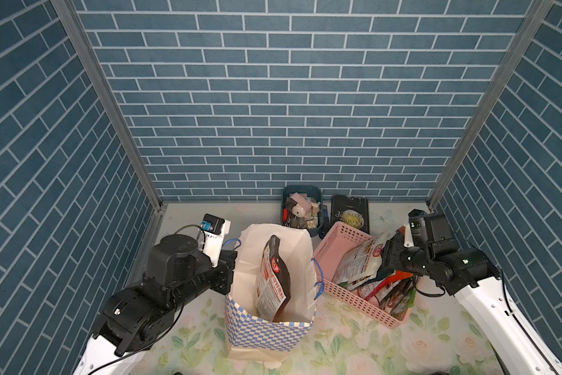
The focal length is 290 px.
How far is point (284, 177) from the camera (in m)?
1.19
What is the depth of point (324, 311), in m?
0.95
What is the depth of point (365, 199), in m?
1.24
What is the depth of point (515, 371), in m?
0.42
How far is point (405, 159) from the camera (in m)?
1.11
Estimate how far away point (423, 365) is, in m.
0.83
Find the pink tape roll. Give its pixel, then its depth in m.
(303, 207), 1.117 m
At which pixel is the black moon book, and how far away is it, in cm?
(339, 204), 122.2 cm
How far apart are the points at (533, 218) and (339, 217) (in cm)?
59.3
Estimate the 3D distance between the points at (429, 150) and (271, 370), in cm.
94.1
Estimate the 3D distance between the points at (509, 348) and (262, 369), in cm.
59.5
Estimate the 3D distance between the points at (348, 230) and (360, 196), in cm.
25.0
